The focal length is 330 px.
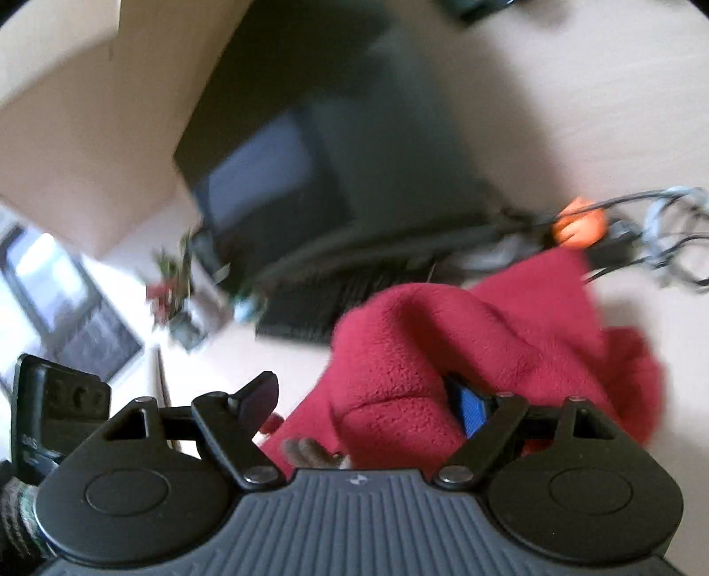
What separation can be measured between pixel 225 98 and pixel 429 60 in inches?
11.90

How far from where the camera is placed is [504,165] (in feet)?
1.176

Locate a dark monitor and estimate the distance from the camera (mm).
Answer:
[319, 177], 407 mm

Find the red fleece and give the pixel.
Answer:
(426, 355)

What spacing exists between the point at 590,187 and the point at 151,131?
762mm

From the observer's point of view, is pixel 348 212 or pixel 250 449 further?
pixel 348 212

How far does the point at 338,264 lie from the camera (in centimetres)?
49.6

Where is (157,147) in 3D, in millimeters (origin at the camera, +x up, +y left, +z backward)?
(332, 454, -618)

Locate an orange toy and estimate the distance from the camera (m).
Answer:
[581, 226], 0.281 m

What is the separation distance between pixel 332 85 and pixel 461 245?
0.214 m

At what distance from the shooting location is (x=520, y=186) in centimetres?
36.2

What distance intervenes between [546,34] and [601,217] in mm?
199

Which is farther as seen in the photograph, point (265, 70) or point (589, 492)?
point (265, 70)

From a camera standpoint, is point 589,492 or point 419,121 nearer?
point 589,492

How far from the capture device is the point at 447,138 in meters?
0.264

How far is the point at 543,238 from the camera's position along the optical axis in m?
0.334

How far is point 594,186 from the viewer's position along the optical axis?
0.290m

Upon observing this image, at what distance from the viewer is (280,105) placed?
368 mm

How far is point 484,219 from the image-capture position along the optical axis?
0.295m

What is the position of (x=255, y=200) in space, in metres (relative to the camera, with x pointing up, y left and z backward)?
(0.156, 0.170, -0.536)
